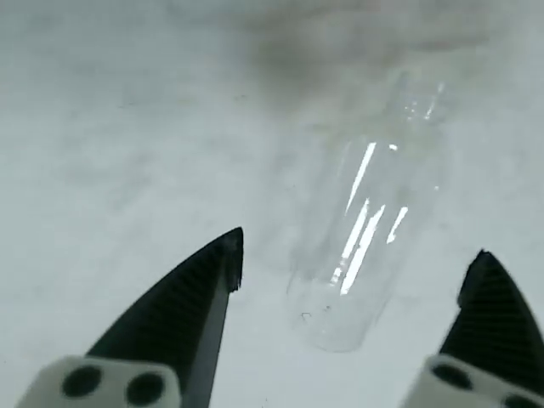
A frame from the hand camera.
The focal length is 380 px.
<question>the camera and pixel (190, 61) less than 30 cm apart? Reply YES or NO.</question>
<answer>YES</answer>
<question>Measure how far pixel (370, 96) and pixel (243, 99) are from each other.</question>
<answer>5 cm</answer>
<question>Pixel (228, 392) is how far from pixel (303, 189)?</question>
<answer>13 cm</answer>
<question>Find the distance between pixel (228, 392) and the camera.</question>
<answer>22 cm</answer>
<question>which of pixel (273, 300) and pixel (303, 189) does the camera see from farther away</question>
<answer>pixel (273, 300)</answer>
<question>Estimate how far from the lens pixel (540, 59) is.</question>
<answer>16 cm</answer>
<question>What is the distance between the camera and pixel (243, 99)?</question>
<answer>15 cm</answer>
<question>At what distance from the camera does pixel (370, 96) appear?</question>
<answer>15 cm</answer>
